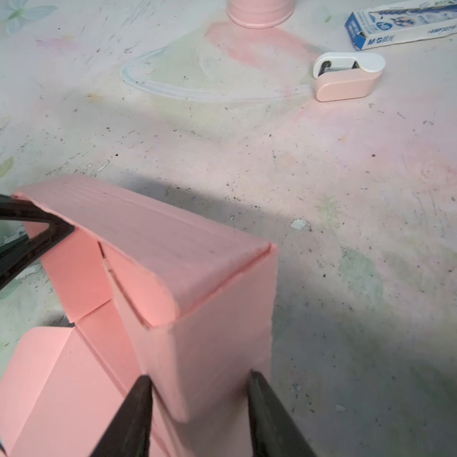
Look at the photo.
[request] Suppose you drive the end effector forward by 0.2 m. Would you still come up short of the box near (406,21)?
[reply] yes
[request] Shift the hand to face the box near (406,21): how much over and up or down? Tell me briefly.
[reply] Roughly 0.250 m right and 0.165 m up.
